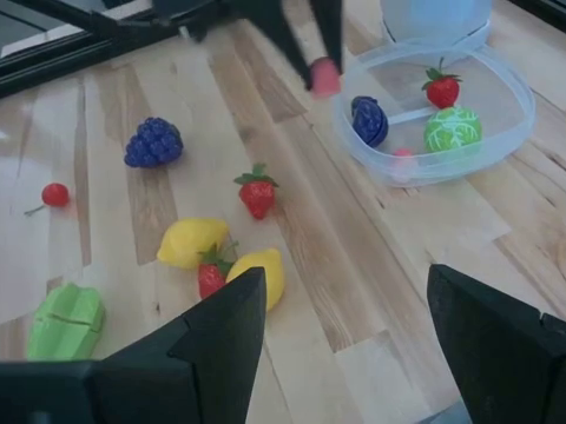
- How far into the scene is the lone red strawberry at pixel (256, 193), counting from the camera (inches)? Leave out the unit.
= 13.8
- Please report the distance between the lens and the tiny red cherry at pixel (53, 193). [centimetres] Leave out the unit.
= 42.5
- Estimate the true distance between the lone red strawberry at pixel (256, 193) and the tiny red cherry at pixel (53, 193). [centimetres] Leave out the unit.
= 23.2
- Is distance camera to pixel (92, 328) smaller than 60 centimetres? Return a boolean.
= True
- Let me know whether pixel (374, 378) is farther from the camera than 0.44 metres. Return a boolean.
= False
